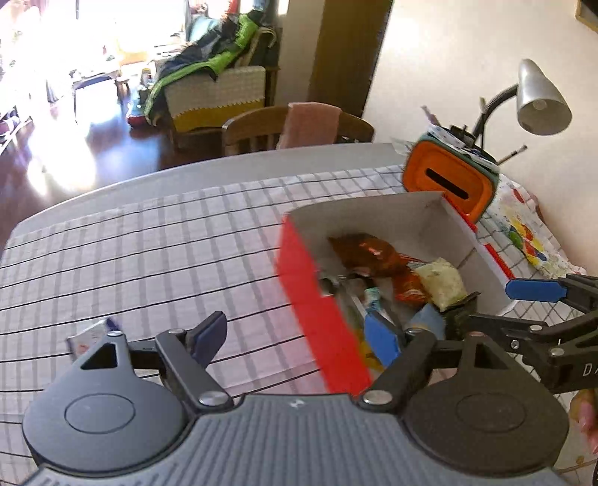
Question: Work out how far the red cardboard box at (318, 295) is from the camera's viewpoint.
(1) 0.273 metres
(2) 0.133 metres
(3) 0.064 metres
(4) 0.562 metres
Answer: 1

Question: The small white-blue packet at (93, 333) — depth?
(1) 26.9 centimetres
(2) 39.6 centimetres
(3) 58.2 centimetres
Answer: 1

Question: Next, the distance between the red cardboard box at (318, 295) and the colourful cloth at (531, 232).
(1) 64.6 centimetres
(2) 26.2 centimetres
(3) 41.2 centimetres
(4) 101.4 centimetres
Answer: 1

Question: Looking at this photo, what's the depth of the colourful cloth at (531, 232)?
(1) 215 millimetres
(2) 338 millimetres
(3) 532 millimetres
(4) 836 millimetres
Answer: 3

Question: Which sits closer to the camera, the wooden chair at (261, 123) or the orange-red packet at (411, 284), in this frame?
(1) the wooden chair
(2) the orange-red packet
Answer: 2

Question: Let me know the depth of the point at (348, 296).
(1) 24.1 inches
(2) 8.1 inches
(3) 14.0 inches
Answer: 3

